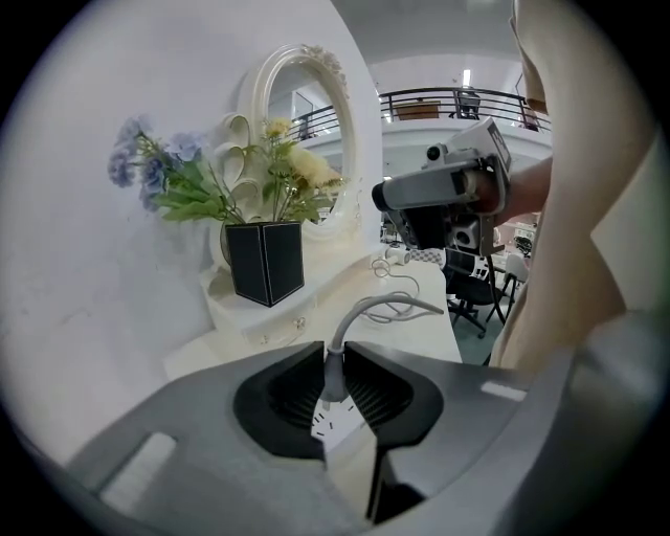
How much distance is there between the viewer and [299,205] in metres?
0.300

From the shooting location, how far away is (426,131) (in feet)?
7.919

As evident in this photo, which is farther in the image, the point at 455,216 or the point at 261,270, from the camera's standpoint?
the point at 261,270

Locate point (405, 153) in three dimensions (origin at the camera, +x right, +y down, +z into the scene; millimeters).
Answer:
(1605, -2576, 2958)

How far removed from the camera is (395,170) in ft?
11.147

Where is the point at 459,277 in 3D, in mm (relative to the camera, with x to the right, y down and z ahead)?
(1218, 111, 1318)

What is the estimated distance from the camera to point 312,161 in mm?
256

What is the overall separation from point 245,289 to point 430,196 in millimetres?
269

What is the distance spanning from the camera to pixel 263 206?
277 mm

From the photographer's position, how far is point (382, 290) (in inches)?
19.49

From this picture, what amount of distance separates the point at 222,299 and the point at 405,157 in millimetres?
4215

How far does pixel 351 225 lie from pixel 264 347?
1.958 feet

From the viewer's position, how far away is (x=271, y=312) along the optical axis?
0.217 metres

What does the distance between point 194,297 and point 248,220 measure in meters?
0.191

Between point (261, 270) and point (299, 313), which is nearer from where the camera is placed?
point (261, 270)

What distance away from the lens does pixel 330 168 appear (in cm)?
28.8

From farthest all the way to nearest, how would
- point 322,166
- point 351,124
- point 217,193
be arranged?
point 351,124, point 322,166, point 217,193
